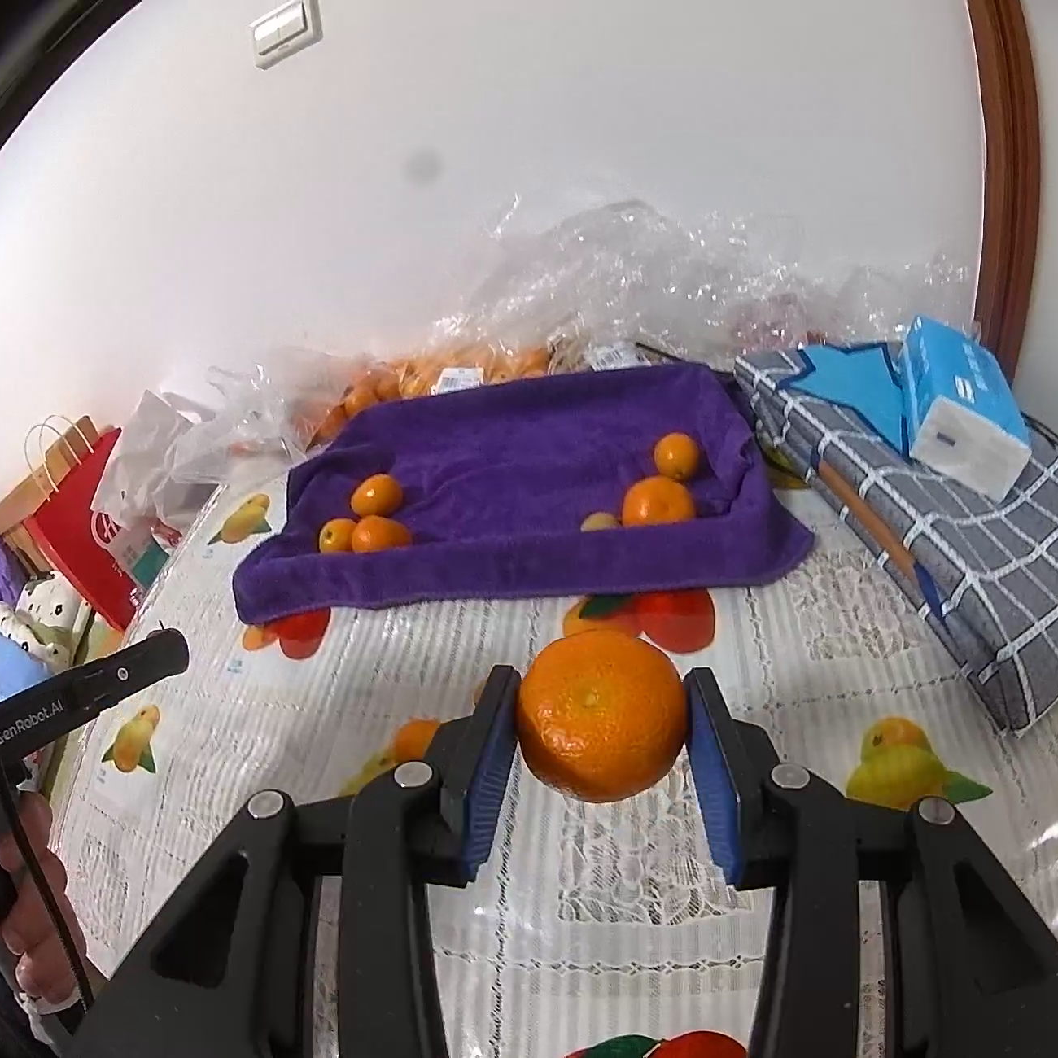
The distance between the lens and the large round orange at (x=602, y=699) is 10 cm.
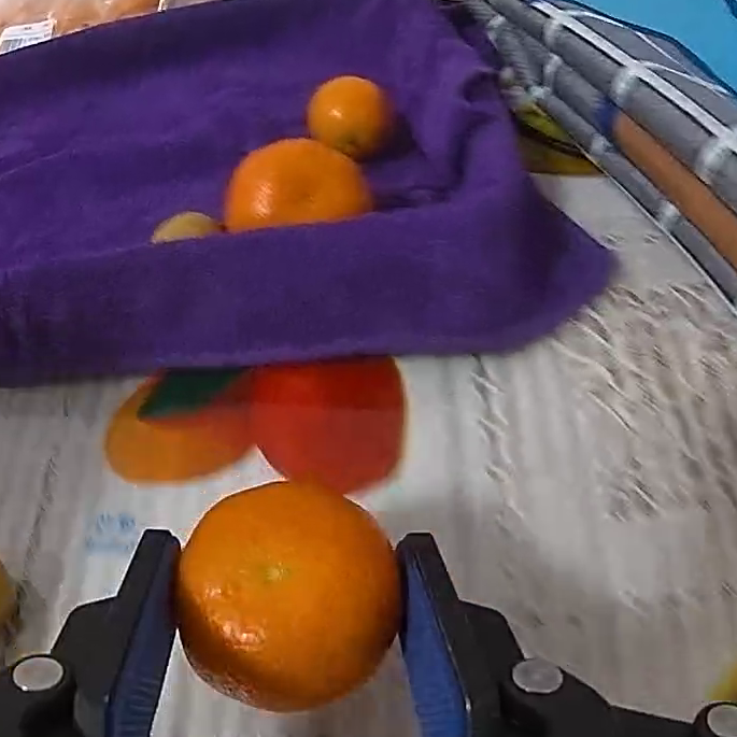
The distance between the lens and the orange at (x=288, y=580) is 10 cm.
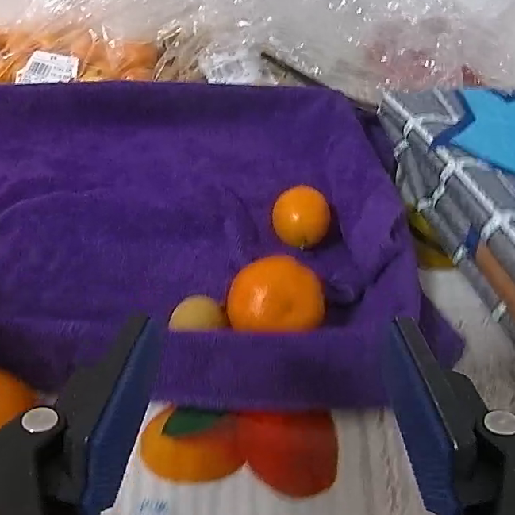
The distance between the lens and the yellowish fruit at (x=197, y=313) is 20 cm.
